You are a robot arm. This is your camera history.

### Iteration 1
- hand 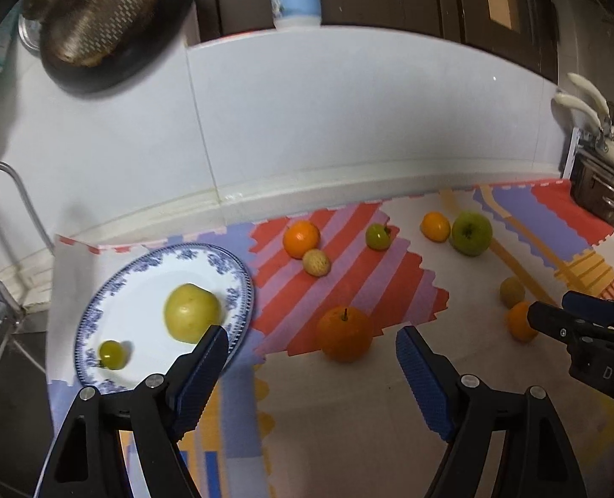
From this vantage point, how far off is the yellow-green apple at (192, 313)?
Around 17.8 cm.
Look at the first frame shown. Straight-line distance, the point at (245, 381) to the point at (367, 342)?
Around 9.5 cm.

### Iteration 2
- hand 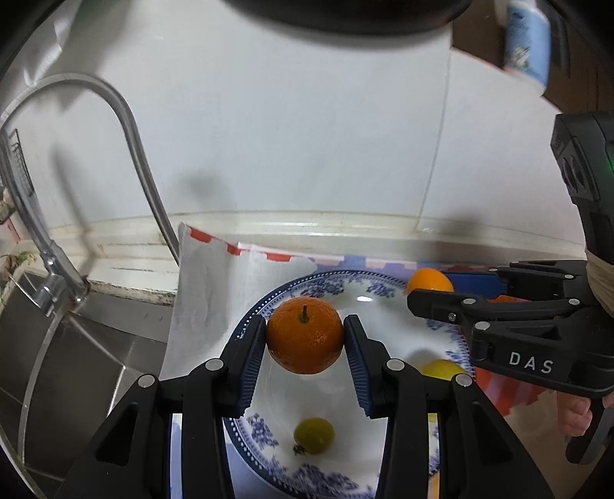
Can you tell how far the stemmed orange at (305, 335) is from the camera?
Around 9.7 cm.
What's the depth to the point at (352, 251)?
Around 24.6 cm.
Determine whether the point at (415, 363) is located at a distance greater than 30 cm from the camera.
No.
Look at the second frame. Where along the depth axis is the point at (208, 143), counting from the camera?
Around 18.5 cm.
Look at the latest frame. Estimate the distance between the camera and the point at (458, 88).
Around 12.8 cm.

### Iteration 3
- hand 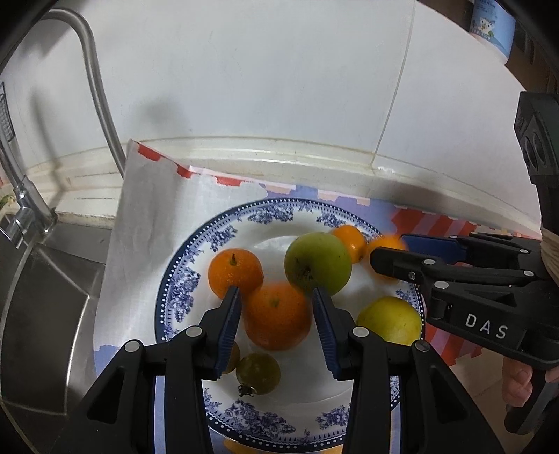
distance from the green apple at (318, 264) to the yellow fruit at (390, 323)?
Around 5.9 cm.
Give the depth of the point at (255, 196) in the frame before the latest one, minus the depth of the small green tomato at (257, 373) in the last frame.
12.2 cm.
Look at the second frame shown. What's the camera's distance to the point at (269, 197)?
Around 22.6 cm.
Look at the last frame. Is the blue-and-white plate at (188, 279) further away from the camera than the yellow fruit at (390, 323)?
Yes.
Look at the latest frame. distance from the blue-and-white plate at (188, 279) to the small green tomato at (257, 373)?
Around 8.7 cm.
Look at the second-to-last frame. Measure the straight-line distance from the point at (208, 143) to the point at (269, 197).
Around 8.2 cm.
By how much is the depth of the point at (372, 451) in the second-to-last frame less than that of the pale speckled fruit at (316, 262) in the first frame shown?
12.2 cm.
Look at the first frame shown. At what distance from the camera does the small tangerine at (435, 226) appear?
Around 27.0 cm.
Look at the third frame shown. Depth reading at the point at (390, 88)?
Around 13.9 cm.
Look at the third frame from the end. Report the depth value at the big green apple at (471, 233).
Around 24.1 cm.
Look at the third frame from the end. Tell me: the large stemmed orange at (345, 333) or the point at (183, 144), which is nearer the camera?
The large stemmed orange at (345, 333).
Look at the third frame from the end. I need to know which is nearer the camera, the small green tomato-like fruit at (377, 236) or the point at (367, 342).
The point at (367, 342).
